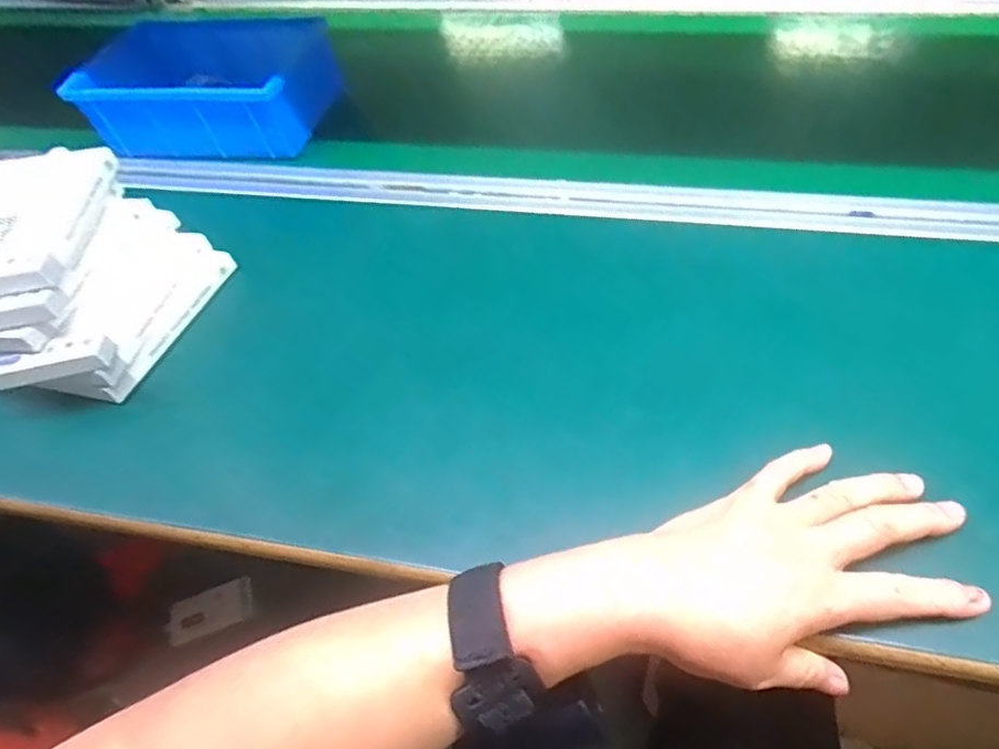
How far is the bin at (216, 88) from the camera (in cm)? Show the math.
Edges: (57, 88), (343, 88)
True size ≈ 26.6 cm
Size in pixels = 343 − 57 = 286 px
Focal length ≈ 640 px
Distance = focal length × true size ÷ size in pixels = 640 × 26.6 ÷ 286 = 59.5 cm
